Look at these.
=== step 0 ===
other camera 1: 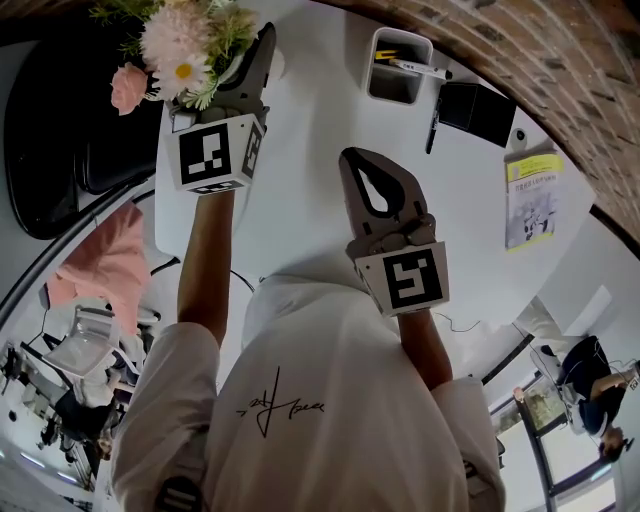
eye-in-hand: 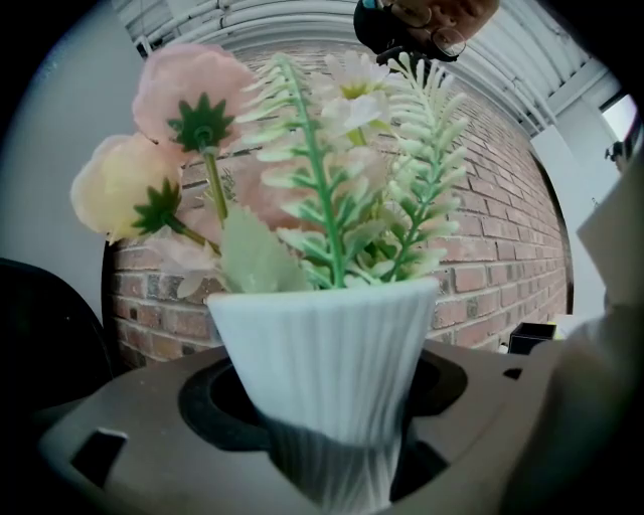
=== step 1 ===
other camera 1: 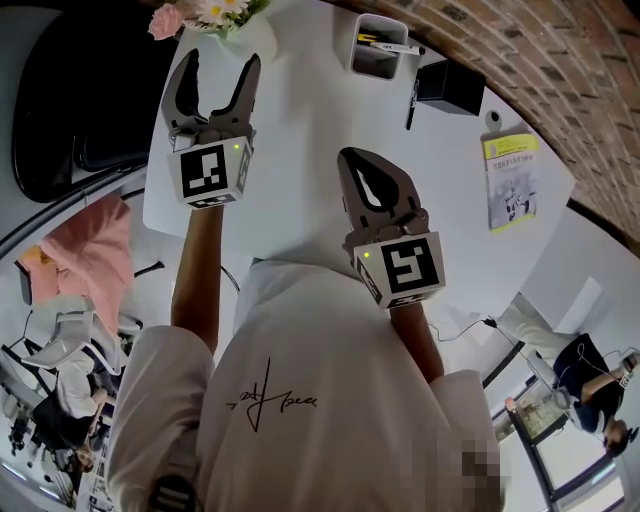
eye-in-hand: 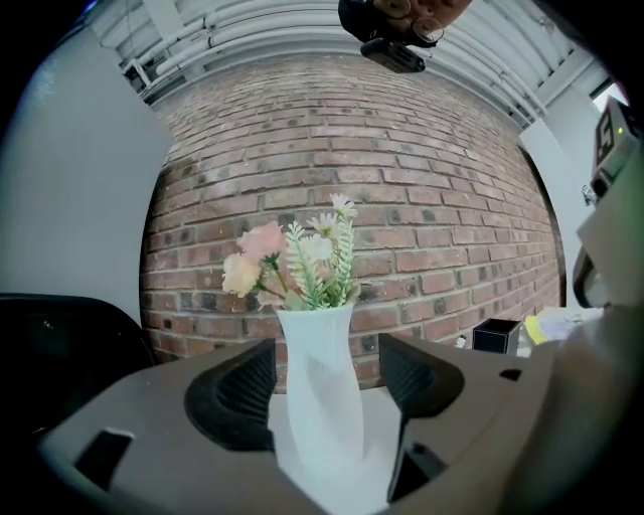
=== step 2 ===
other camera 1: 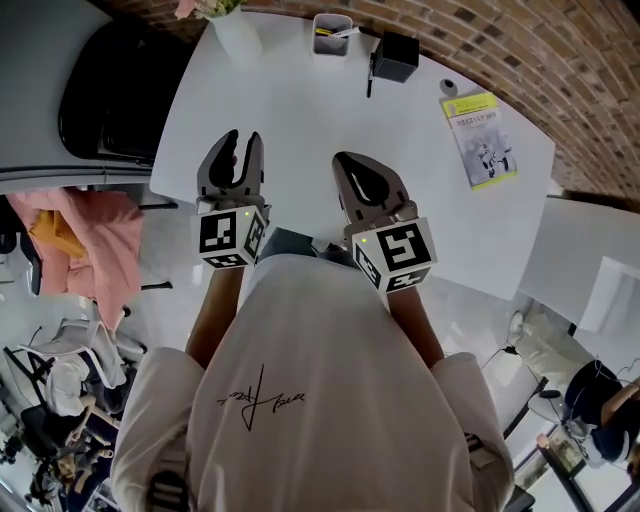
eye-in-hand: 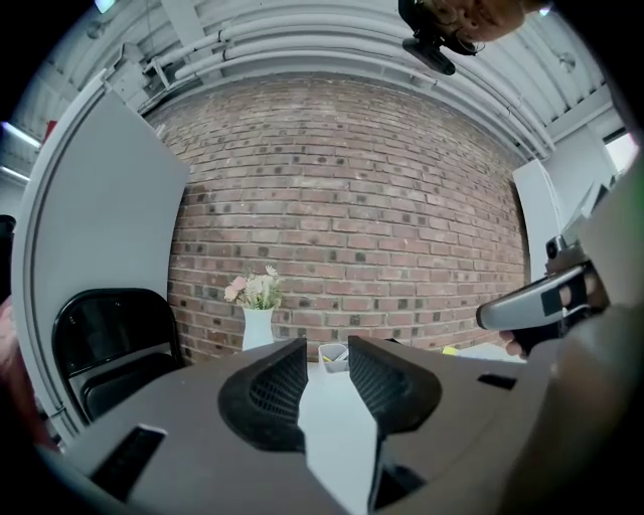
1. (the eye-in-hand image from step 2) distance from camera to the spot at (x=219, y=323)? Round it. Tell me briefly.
Estimated at 51 centimetres.
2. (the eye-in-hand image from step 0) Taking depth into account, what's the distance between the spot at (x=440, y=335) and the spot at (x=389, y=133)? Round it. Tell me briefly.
Somewhere around 43 centimetres.
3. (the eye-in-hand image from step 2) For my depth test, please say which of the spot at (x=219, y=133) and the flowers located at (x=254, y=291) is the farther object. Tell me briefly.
That would be the spot at (x=219, y=133).
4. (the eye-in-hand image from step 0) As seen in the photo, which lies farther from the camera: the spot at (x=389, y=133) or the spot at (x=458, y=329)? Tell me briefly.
the spot at (x=389, y=133)
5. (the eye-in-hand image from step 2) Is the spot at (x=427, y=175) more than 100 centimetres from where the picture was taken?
no
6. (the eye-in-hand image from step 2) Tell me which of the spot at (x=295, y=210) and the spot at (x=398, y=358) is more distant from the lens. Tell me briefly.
Farther: the spot at (x=295, y=210)
